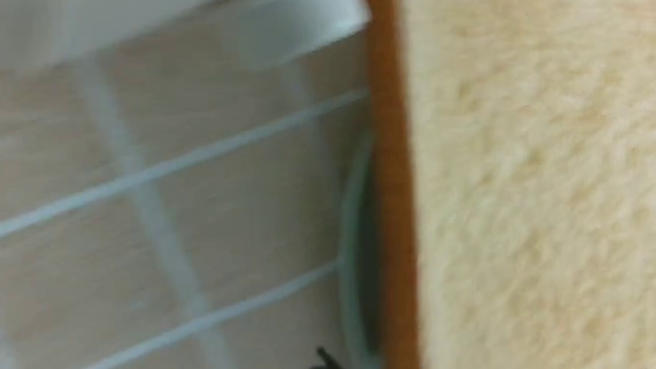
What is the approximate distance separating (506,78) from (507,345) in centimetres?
6.4

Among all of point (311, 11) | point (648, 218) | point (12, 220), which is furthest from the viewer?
point (648, 218)

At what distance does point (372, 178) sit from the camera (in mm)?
218

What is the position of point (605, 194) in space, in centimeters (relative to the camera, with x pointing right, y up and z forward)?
(7.0, -0.3, 22.8)

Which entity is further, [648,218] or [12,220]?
[648,218]

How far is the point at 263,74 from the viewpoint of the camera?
0.733 feet

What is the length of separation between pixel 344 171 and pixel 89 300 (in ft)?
0.25

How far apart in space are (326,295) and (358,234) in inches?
0.88

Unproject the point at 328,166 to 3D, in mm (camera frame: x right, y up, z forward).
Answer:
(0, 5, 232)

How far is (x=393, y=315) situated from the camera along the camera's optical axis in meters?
0.21

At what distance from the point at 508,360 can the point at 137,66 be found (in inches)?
4.47

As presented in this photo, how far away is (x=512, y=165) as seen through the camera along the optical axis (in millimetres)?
214

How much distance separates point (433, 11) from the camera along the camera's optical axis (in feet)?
0.67

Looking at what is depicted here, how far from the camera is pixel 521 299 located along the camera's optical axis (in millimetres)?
215

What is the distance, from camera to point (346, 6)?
0.541ft

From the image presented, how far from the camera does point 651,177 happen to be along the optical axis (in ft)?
0.77

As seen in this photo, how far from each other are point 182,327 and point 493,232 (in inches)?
3.09

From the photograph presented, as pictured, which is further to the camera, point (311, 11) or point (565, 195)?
point (565, 195)

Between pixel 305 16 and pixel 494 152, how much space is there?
7.0 centimetres

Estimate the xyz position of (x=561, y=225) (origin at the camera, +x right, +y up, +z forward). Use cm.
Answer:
(5.8, -1.0, 22.1)

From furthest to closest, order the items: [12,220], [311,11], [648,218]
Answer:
1. [648,218]
2. [12,220]
3. [311,11]

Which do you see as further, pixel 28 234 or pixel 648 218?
pixel 648 218

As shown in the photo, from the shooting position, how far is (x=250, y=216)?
22.1cm
